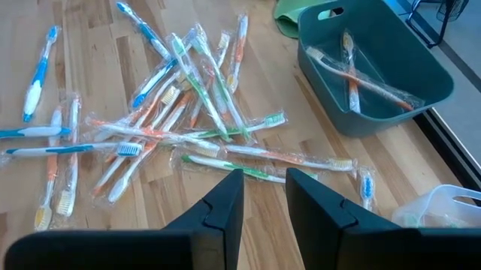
How much lateral travel brings the tool tip in line with the teal bin at (353, 119)? Report lengths in metres.
=> It comes to 0.123 meters right.
How far do I shift left or right to line up with the folded green cloth at (289, 11)? Report lengths in metres.
=> 0.069 meters right.
would 0.08 meters of forward travel leave the gripper short of the teal bin at (353, 119)
Return a boolean.
=> True
Approach-axis distance from fingertips to the folded green cloth at (289, 11), please. Report lengths in metres.
=> 0.393 meters from the fingertips.
